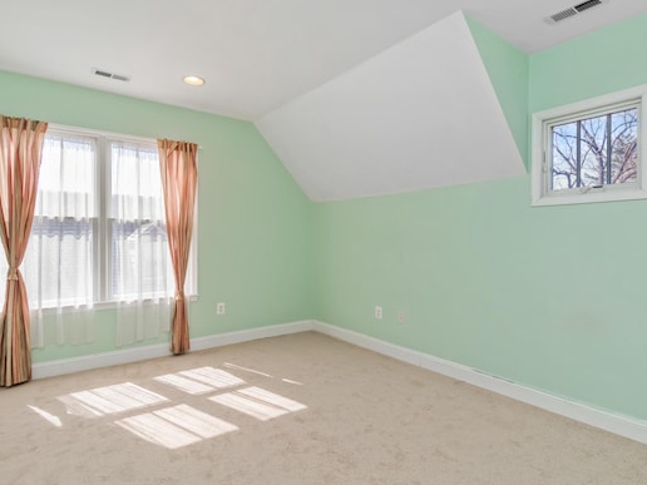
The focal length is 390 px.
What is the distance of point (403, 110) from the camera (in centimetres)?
323

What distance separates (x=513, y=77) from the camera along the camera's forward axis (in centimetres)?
283

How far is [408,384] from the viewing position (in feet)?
10.4

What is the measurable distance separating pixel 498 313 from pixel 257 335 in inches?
105

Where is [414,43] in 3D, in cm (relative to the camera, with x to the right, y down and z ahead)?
(62, -137, 270)

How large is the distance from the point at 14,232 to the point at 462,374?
384 centimetres

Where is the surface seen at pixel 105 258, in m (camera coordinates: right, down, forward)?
(-2.02, 0.15, 3.52)

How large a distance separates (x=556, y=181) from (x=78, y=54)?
3.64m

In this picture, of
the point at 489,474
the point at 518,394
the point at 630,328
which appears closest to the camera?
the point at 489,474

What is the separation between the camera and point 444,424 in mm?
2500

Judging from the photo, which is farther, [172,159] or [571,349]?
[172,159]

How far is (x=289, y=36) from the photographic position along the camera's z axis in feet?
8.69

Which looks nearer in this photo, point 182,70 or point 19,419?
point 19,419

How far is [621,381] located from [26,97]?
486 cm

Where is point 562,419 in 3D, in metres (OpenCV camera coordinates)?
(1.60, 1.19, 2.60)

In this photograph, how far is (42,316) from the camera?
3198 mm

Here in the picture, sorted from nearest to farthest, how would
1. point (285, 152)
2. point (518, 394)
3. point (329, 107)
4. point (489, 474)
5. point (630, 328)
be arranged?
1. point (489, 474)
2. point (630, 328)
3. point (518, 394)
4. point (329, 107)
5. point (285, 152)

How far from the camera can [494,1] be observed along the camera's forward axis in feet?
7.61

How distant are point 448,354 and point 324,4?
2.87 m

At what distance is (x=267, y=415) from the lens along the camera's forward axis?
2.59 metres

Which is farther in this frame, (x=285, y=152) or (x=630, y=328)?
(x=285, y=152)

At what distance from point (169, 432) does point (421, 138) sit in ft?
9.52

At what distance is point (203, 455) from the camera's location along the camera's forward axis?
6.90ft
